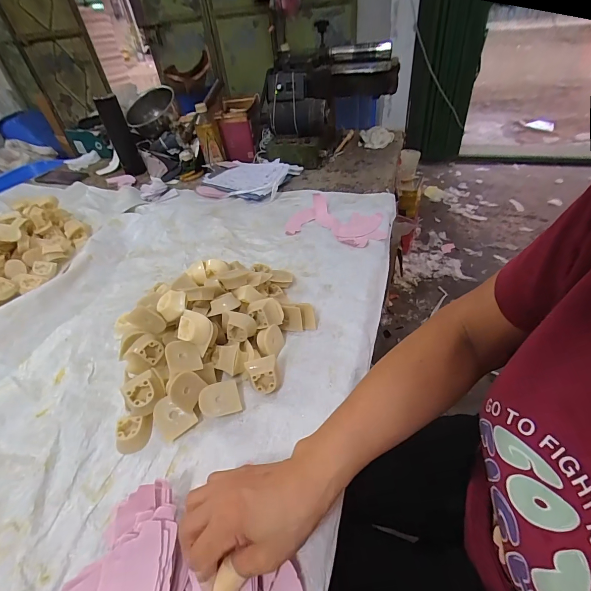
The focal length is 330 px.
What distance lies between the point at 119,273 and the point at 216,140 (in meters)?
0.508

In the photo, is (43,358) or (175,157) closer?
(43,358)

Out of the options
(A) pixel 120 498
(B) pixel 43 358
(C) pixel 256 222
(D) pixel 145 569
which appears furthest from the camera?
(C) pixel 256 222

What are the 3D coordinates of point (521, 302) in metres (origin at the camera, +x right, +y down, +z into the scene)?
(0.178, 0.005, 0.256)

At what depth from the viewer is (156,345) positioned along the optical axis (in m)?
0.451

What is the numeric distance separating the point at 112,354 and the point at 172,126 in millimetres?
811

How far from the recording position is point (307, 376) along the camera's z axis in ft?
1.443

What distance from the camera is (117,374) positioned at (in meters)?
0.479

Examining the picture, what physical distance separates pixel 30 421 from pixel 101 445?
11.1 centimetres

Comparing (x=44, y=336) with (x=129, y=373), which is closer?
(x=129, y=373)

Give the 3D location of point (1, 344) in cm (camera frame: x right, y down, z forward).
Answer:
(-45.6, 7.5, 50.4)

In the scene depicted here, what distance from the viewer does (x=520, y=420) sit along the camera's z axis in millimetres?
211

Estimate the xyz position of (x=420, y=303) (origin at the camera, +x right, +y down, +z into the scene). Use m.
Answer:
(0.561, 0.035, 1.462)

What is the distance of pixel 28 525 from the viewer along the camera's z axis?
0.337m

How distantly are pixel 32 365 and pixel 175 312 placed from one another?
252 millimetres

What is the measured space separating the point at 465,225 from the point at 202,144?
1.547 meters

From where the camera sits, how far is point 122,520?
29.5 centimetres

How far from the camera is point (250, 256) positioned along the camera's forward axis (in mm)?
646

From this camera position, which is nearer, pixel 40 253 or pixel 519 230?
pixel 40 253

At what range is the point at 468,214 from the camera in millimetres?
1950

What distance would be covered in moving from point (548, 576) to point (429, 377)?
0.151 m

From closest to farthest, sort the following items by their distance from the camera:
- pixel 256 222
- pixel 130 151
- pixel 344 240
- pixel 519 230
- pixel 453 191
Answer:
pixel 344 240 → pixel 256 222 → pixel 130 151 → pixel 519 230 → pixel 453 191

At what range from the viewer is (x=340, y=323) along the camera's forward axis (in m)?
0.507
